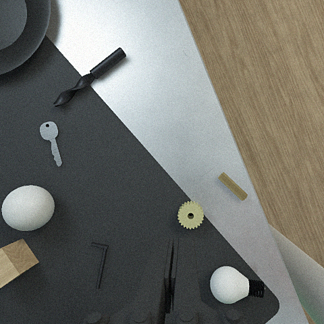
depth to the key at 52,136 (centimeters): 29.2
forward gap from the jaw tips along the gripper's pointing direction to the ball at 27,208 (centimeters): 10.8
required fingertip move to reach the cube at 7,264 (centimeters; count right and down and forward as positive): -17.8, 7.7, 10.8
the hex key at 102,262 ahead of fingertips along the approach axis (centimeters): 13.3
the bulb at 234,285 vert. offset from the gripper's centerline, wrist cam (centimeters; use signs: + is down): 9.5
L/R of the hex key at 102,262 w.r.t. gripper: left
